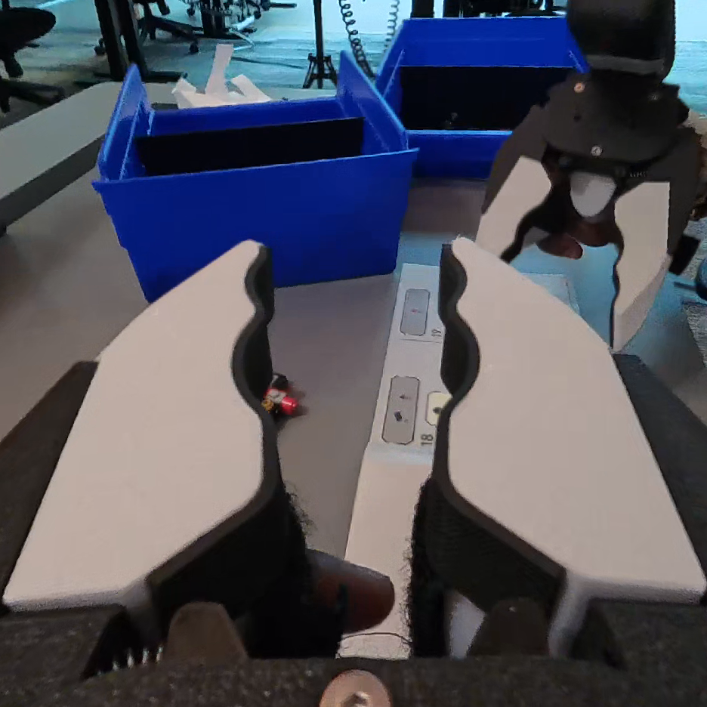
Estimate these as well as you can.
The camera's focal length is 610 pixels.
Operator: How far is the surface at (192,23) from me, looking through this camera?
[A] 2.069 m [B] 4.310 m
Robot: B
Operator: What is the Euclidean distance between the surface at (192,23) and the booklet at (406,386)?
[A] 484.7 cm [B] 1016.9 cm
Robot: A
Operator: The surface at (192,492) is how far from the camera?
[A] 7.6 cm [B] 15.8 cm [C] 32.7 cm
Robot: A
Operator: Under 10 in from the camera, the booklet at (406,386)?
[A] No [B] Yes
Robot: A
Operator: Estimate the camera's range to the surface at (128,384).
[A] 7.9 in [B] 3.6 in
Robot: B
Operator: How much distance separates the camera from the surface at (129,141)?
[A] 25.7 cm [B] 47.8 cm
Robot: B
